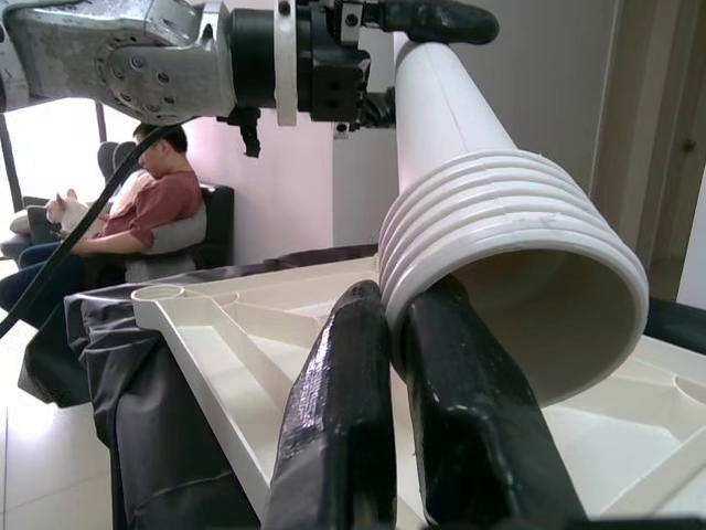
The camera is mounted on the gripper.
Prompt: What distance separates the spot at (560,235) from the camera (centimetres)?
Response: 7.6 centimetres

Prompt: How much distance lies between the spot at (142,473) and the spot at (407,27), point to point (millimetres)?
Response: 312 millimetres

